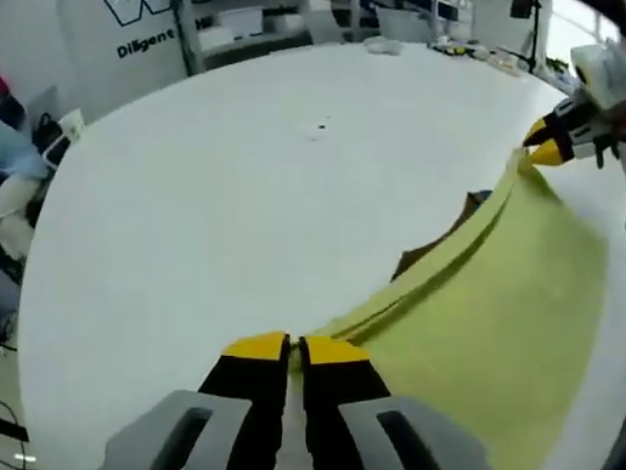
**From where this photo was taken, how far away is pixel column 405, row 24 (mm)?**
It's about 1044 mm away.

**From where this photo was taken, how far away is pixel column 432, row 123 (mm)?**
It's about 353 mm away.

**From where this photo was taken, how far away is pixel column 458, row 259 (mm)?**
It's about 181 mm away.

